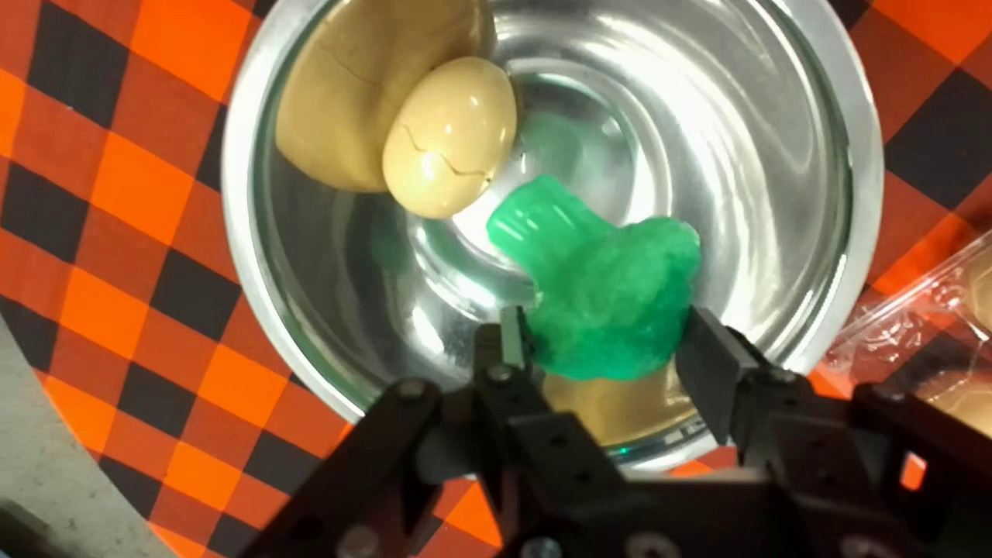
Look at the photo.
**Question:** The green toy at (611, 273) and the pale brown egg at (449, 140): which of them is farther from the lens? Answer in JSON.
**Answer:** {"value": "pale brown egg"}

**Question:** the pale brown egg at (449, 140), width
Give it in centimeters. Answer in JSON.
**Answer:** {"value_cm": 4.1}

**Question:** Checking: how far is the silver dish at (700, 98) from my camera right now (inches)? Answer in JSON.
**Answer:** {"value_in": 7.7}

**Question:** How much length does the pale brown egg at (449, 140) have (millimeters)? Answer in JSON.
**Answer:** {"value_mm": 61}

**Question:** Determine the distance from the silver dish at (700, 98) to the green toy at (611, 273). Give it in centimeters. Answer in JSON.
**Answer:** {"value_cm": 8.4}

